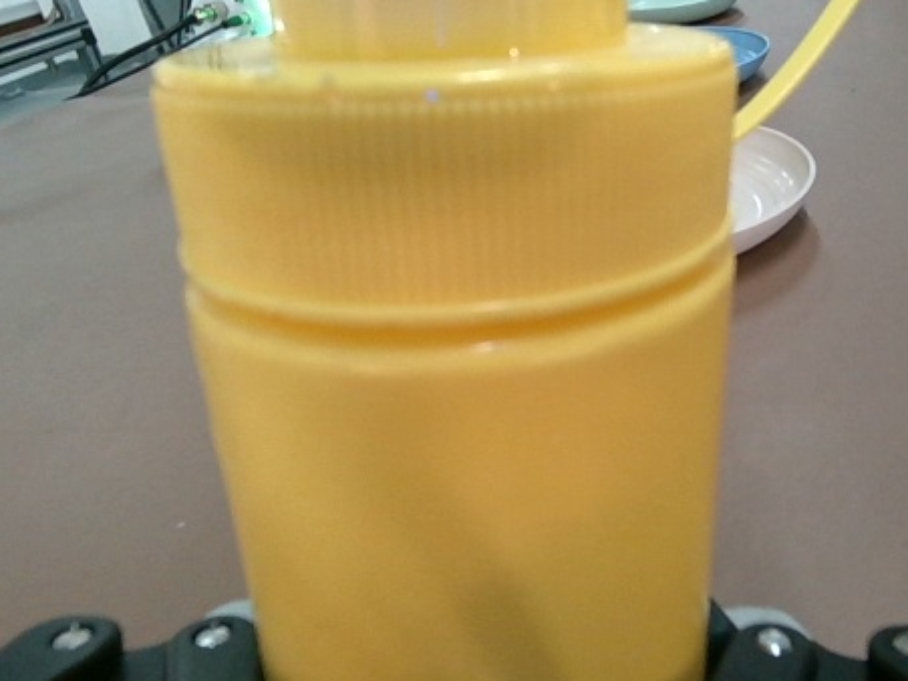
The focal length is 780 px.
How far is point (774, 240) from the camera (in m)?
0.401
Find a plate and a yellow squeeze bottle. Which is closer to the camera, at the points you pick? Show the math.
Plate: pixel (772, 178), depth ≈ 44.5 cm
Yellow squeeze bottle: pixel (449, 188), depth ≈ 6.5 cm
Depths: 6.5 < 44.5
Answer: yellow squeeze bottle
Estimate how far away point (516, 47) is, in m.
0.069
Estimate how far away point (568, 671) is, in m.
0.084
